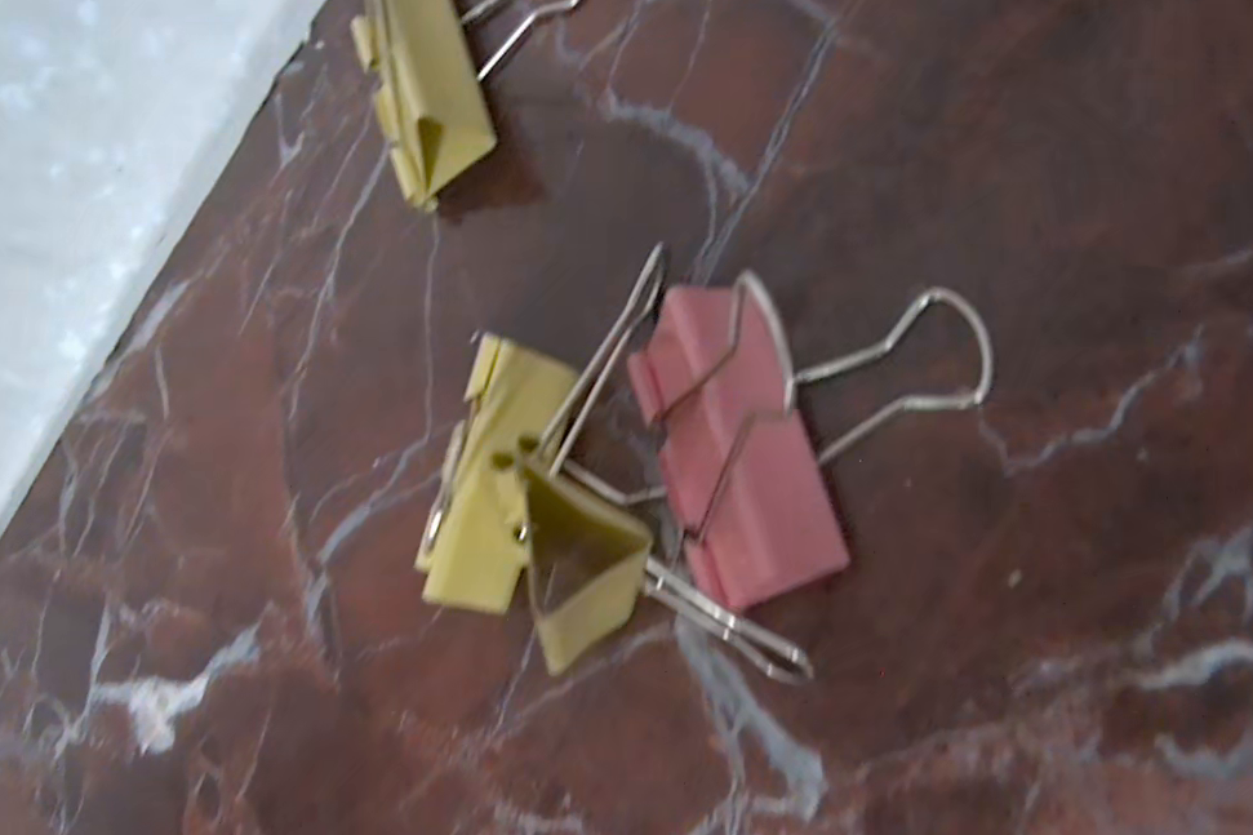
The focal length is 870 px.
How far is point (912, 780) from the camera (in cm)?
14.7
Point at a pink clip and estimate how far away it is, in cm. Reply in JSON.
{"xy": [715, 378], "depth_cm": 14.7}
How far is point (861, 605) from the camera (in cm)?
15.3
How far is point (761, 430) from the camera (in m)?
0.147
